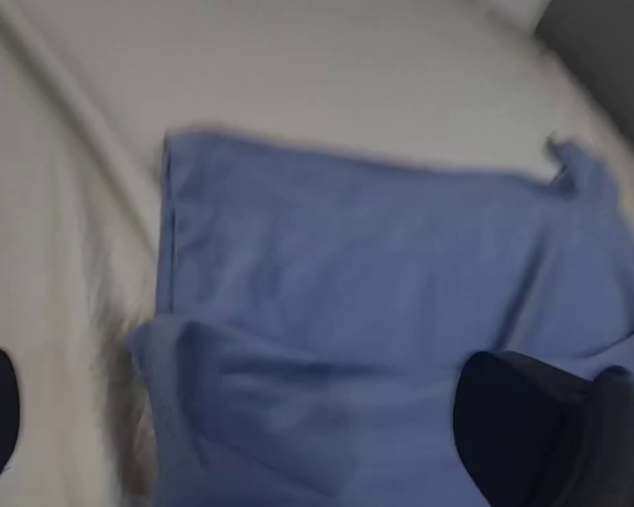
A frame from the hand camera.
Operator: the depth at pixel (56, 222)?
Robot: 182 millimeters
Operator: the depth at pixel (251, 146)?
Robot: 266 millimeters
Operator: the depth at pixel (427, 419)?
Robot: 221 millimeters
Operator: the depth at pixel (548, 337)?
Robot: 301 millimeters
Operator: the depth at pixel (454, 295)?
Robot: 280 millimeters
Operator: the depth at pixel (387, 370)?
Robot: 228 millimeters
